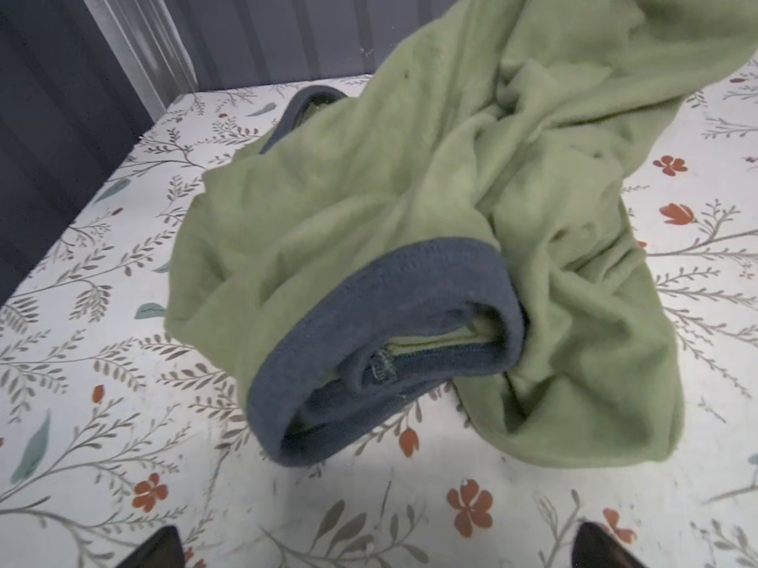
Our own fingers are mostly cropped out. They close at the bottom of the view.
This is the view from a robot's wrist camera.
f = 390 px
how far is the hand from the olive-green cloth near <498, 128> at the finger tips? approx. 12.6cm
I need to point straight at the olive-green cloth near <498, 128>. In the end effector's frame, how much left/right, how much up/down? right by 4.3cm, up by 8.3cm
